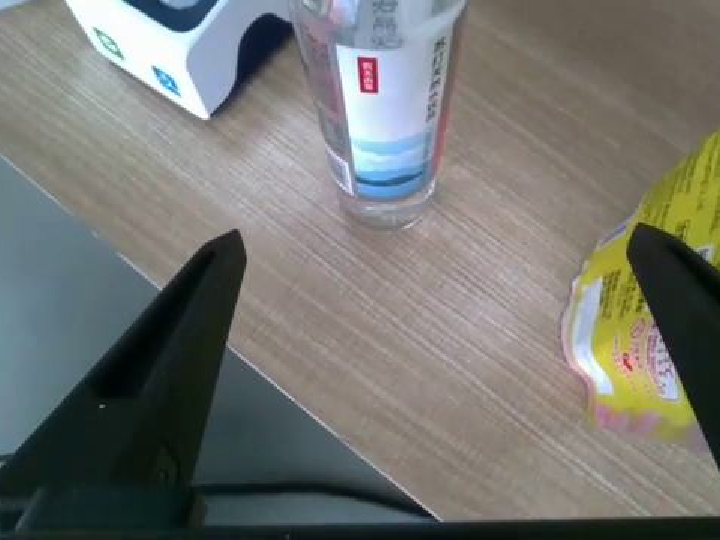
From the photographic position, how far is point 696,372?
88mm

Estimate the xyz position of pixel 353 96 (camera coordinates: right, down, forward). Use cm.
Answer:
(-0.2, -5.6, 15.9)

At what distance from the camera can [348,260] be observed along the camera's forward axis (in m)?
0.278

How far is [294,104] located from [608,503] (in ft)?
0.931

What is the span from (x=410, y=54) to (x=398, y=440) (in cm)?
18.8

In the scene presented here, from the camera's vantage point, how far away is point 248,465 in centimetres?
99.6

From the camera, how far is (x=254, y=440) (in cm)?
100.6

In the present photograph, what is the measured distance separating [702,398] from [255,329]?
0.727 feet

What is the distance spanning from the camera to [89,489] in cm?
6.5

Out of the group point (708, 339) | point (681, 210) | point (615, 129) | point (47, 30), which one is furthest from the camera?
point (47, 30)

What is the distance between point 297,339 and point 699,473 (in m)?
0.220

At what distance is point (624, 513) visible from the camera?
9.29 inches

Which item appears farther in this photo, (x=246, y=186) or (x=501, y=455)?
(x=246, y=186)

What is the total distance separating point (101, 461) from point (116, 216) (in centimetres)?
25.5

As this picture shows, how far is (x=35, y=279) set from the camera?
1029 mm

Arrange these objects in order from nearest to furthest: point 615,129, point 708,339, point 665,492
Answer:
point 708,339 < point 665,492 < point 615,129

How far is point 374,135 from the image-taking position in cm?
17.8

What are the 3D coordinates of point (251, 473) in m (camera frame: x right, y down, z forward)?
(-0.216, 0.406, 0.992)

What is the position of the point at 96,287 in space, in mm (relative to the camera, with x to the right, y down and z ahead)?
(-525, 35, 1015)

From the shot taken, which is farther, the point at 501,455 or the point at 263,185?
the point at 263,185

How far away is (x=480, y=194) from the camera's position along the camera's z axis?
283mm

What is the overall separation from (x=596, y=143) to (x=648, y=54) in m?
0.074
